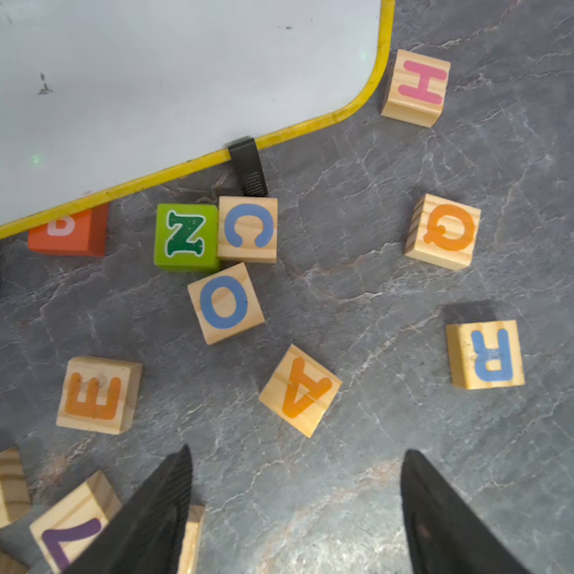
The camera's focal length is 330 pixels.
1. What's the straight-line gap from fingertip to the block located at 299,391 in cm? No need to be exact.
6cm
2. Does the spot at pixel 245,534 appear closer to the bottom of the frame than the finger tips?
yes
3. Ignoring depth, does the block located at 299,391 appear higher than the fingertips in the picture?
yes
